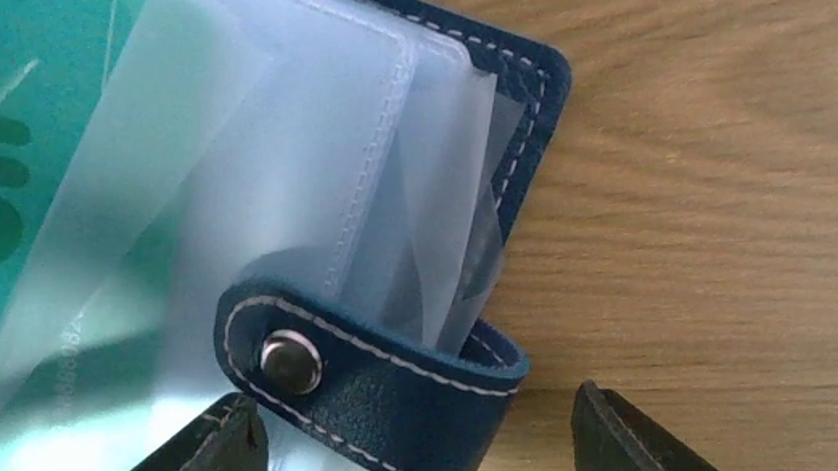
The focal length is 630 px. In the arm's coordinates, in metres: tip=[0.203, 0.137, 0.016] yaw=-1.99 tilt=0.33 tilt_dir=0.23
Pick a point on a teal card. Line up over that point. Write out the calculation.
Teal card: pixel (13, 39)
Where the gripper would land: (420, 427)
Error right in the picture ≈ -0.052 m
Error up in the picture ≈ 0.058 m
Picture right, in the arm's axes = (cos(yaw), sin(yaw)) = (cos(-1.99), sin(-1.99)) = (-0.407, -0.913)
Picture up, in the arm's axes = (-sin(yaw), cos(yaw)) = (0.913, -0.407)
Move = error right × picture right + error up × picture up = -0.052 × (-0.407, -0.913) + 0.058 × (0.913, -0.407) = (0.074, 0.024) m
New position = tip + move = (0.203, 0.137) + (0.074, 0.024) = (0.277, 0.161) m
Length of the move = √(0.074² + 0.024²) = 0.078 m
Lined up before the move (within 0.02 m)? 0.078 ≥ 0.02, so no
